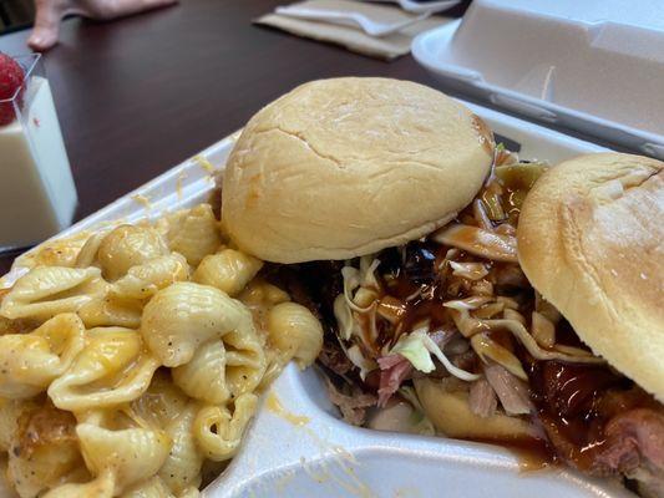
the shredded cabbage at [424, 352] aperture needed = 10 millimeters
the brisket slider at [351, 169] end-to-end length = 89 millimeters
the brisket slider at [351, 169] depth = 302 millimeters
